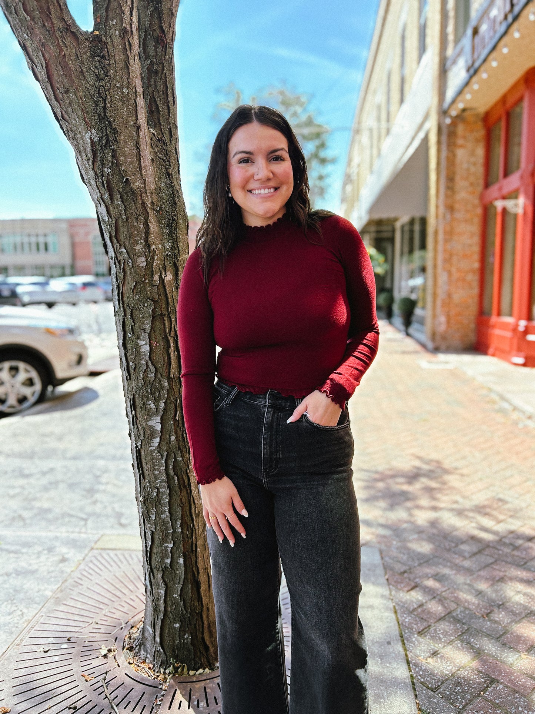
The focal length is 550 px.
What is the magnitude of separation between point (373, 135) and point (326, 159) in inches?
352

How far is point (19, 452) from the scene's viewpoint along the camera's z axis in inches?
202

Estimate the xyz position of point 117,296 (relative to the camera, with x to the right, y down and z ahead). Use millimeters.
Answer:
(-554, -224, 2049)

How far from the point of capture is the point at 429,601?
2.77m

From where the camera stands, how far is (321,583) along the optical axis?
1.57 m

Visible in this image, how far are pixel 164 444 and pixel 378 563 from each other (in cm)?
163

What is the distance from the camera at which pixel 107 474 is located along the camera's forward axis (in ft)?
15.3

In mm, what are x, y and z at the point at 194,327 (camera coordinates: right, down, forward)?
(-218, -87, 1645)

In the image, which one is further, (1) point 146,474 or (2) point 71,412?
(2) point 71,412

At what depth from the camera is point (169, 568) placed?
2230 millimetres

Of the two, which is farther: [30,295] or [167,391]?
[30,295]

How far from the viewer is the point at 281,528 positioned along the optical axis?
1622mm

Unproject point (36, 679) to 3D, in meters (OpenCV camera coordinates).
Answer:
(-0.93, 1.29, 2.21)

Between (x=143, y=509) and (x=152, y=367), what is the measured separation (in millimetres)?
588

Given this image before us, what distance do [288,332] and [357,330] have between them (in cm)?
27

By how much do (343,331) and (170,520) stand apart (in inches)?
43.3

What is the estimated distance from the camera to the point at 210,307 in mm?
1669

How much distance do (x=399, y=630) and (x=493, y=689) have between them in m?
0.46

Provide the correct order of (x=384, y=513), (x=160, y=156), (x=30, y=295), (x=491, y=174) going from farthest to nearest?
(x=30, y=295)
(x=491, y=174)
(x=384, y=513)
(x=160, y=156)

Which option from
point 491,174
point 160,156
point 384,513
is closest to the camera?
point 160,156

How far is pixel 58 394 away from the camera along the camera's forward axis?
7629 millimetres

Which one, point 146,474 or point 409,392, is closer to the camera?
point 146,474

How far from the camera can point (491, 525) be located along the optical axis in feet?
11.8
